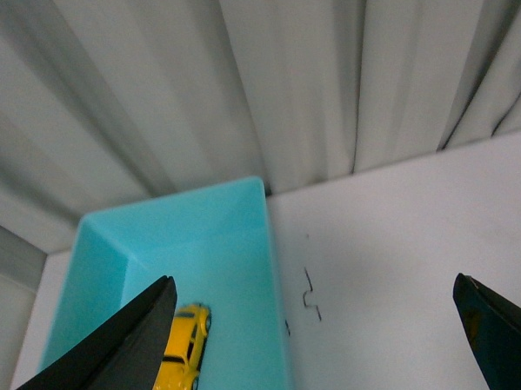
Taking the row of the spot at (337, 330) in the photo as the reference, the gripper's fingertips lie above it.
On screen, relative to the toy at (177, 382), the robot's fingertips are higher.
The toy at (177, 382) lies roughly 33 cm from the fingertips.
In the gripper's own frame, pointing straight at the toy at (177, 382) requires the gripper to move down.
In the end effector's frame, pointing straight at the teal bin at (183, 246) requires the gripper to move down.
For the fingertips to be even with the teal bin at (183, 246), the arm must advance 33 cm.
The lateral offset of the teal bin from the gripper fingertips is 15 cm left.
